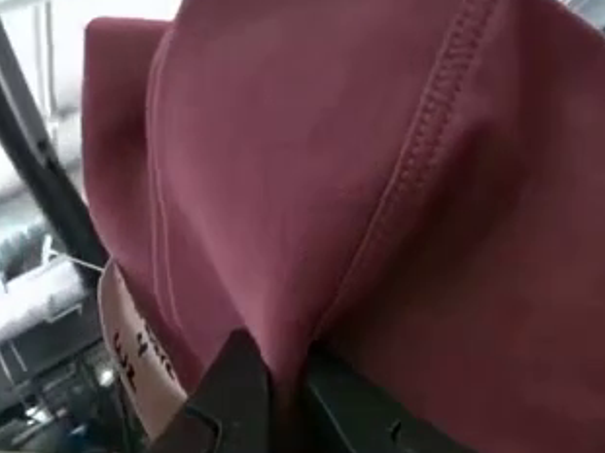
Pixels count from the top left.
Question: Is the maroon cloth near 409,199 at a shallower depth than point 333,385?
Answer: no

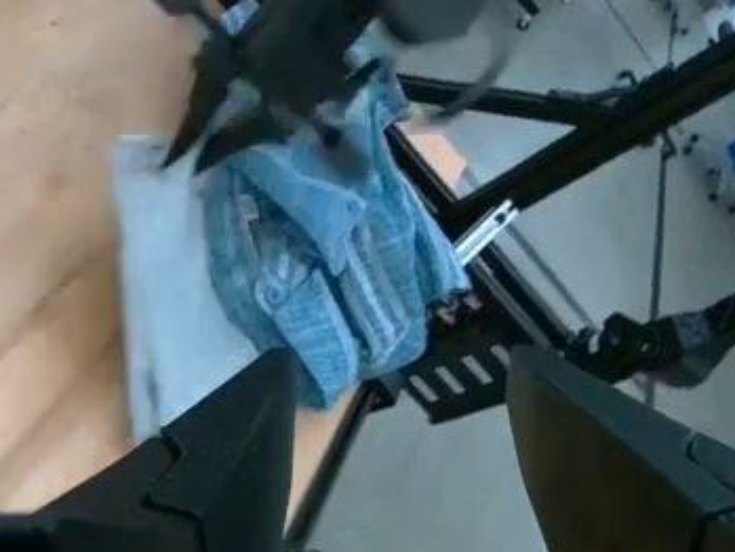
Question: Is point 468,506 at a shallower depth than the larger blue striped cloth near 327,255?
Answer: no

